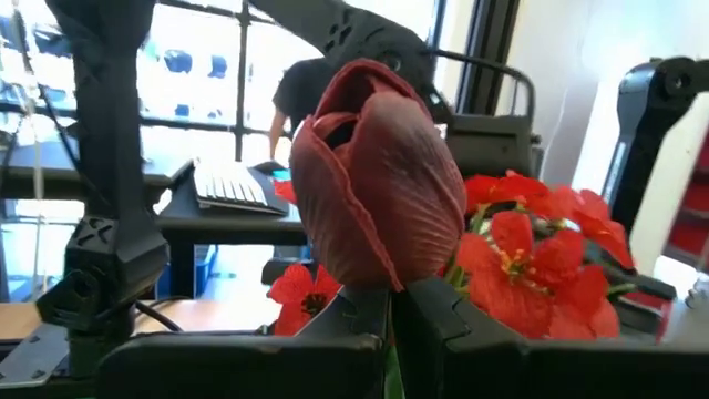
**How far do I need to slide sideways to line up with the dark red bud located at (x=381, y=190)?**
5 millimetres left.

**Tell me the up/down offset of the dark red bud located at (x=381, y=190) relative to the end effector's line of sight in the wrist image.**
31 millimetres up.

